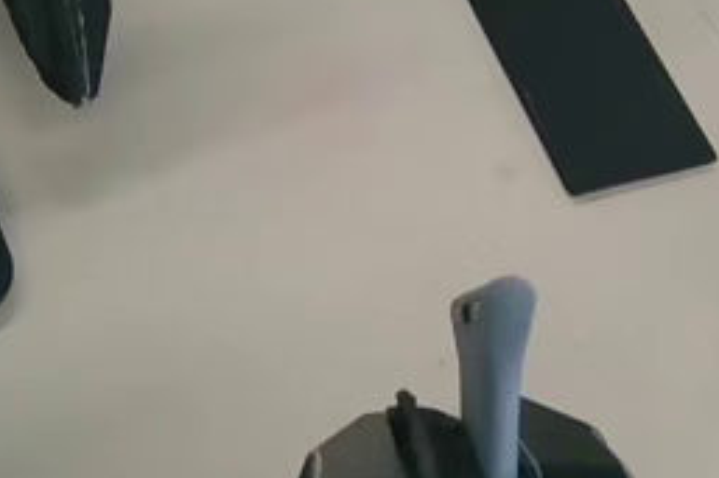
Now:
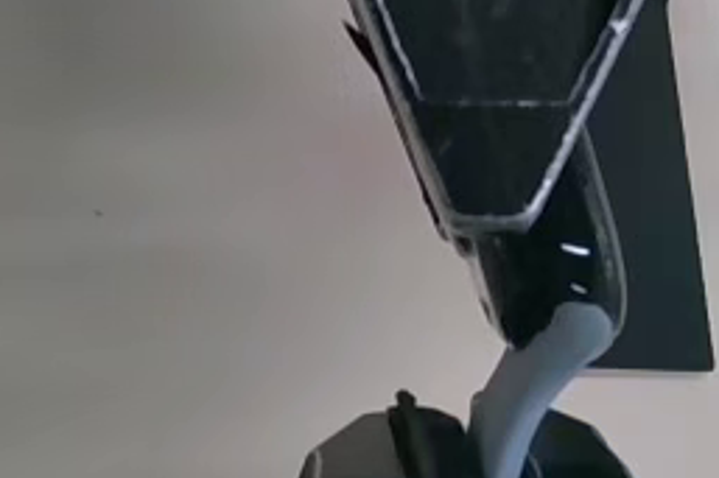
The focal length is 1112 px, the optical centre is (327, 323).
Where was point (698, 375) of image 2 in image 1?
[703, 168]
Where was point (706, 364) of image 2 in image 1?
[709, 158]
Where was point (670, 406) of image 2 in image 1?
[681, 204]
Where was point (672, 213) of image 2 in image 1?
[631, 54]
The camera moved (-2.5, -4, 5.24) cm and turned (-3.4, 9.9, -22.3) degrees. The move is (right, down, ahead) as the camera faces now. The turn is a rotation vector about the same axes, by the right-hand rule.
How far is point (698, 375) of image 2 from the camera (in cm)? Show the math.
Match in image 1: (703, 168)
Lens distortion: small
With the camera's turn undone = (703, 168) rotated by (3.4, -9.9, 22.3) degrees = (546, 223)
Parallax in x = 546 - 698 = -152 px
Pixels from centre = 546 - 327 = 219 px
Depth = (focal length · move right - pixels from centre · move ahead) / parallax = (1112 · (-2.5) - 219 · 5.24) / (-152) = (-2780 - 1147.56) / (-152) = -3927.56 / (-152) = 25.8 cm
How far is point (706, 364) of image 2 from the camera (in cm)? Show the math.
Match in image 1: (709, 158)
Lens distortion: small
With the camera's turn undone = (709, 158) rotated by (3.4, -9.9, 22.3) degrees = (555, 216)
Parallax in x = 555 - 706 = -151 px
Pixels from centre = 555 - 327 = 228 px
Depth = (focal length · move right - pixels from centre · move ahead) / parallax = (1112 · (-2.5) - 228 · 5.24) / (-151) = (-2780 - 1194.72) / (-151) = -3974.72 / (-151) = 26.3 cm
